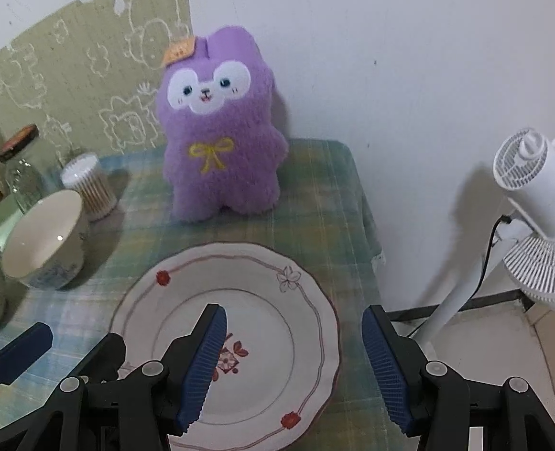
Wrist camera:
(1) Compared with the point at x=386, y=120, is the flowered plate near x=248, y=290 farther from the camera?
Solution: No
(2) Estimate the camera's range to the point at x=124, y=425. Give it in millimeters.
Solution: ~51 millimeters
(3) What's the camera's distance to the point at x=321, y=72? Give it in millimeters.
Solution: ~347 millimeters
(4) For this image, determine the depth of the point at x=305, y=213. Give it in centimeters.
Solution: ~31.1 centimeters
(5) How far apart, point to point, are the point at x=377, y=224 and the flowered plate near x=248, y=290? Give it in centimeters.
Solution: ~39.0 centimeters
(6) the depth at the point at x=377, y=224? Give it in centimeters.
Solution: ~55.8 centimeters
